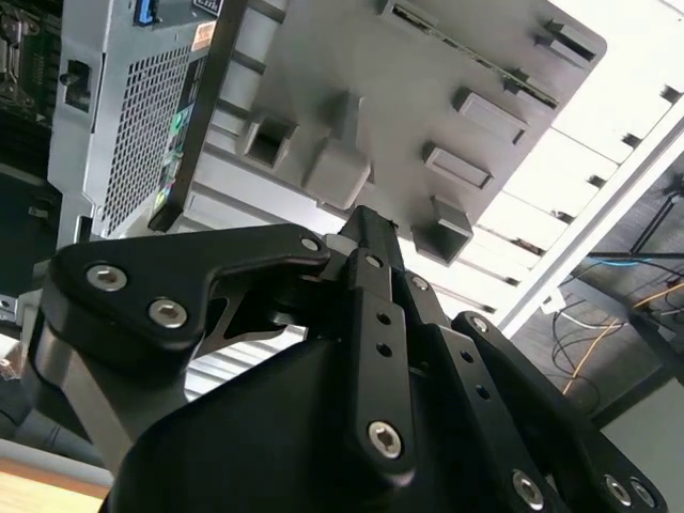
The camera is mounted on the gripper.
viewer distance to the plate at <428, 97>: 32.5 cm
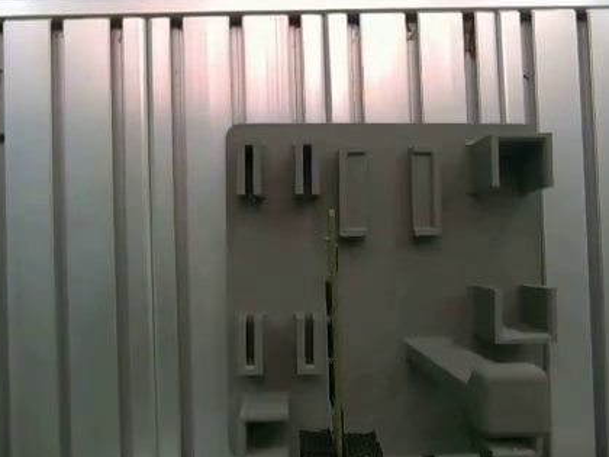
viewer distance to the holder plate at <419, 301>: 37.6 cm
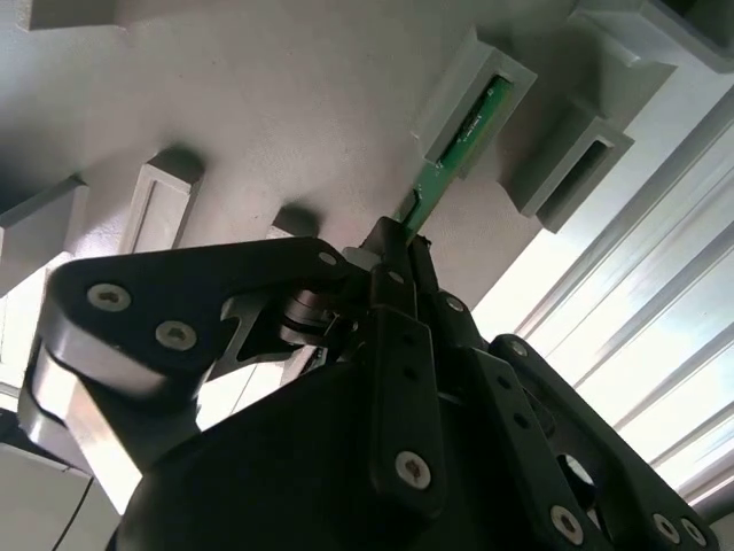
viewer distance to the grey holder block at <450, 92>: 14.1 cm
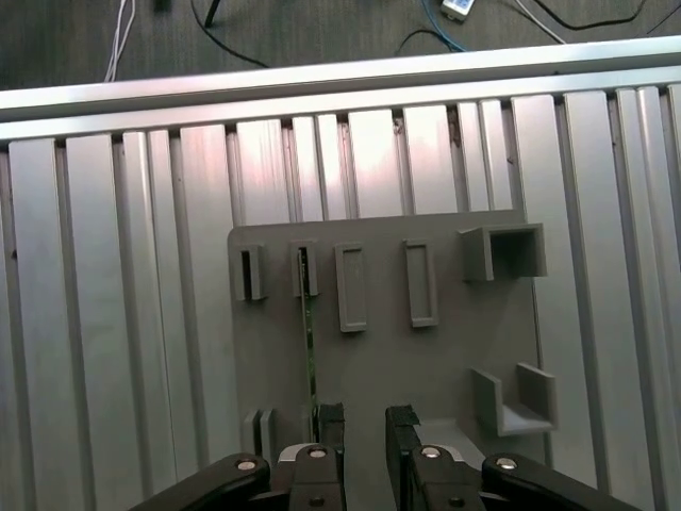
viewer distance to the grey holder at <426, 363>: 28.8 cm
